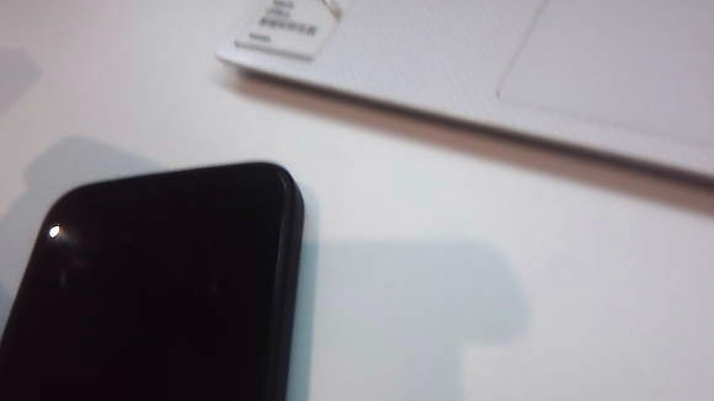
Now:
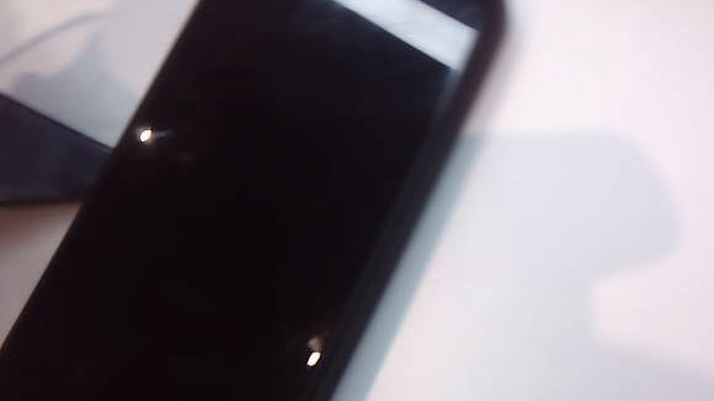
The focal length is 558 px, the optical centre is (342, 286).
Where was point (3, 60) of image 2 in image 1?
out of view
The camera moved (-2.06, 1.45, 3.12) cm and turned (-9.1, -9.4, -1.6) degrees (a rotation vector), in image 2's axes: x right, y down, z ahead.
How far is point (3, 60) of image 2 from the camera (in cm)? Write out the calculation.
Match in image 1: out of view, so can't triangulate
Estimated depth ≈ 19.6 cm
